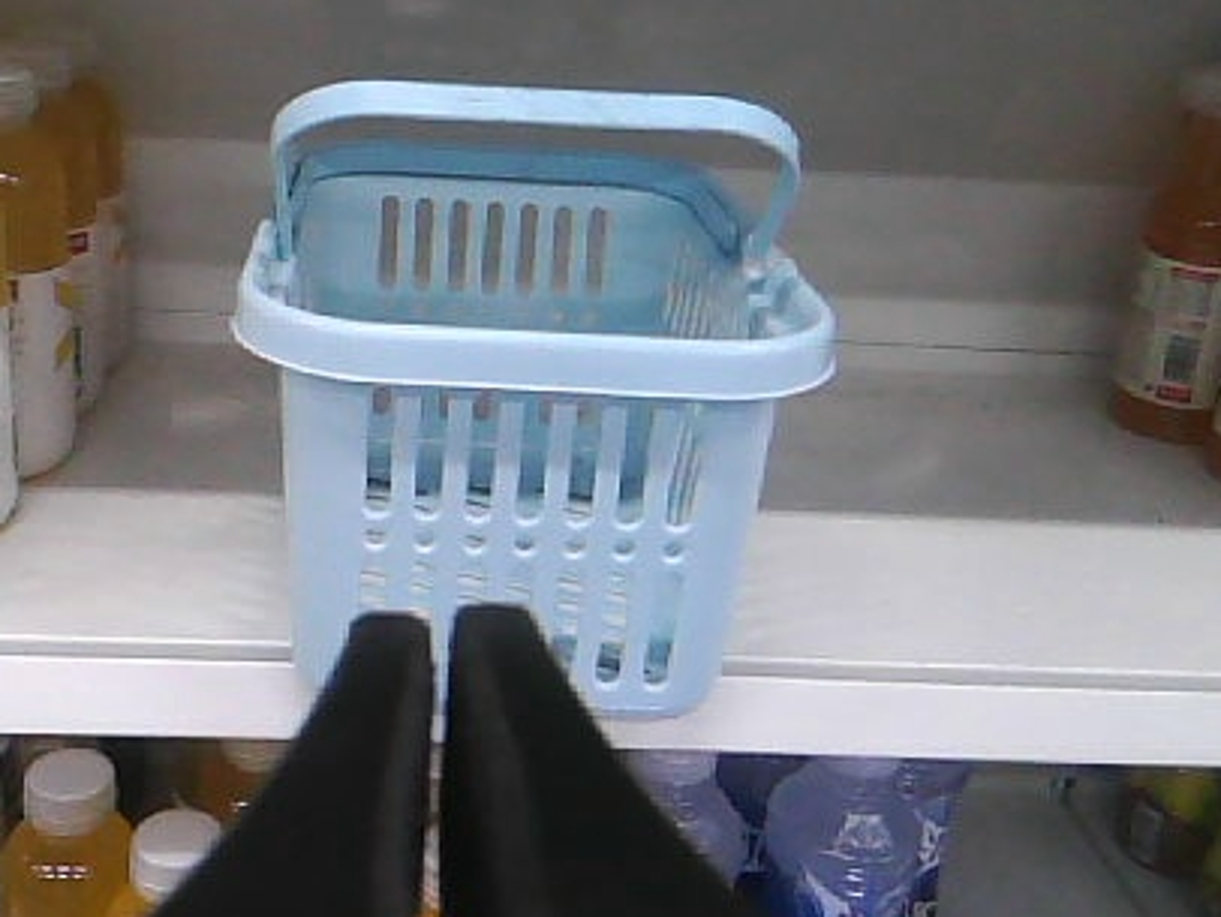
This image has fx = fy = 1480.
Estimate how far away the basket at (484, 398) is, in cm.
47.1
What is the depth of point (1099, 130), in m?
0.861
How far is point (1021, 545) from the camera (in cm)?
68.3
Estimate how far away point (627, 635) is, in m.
0.508
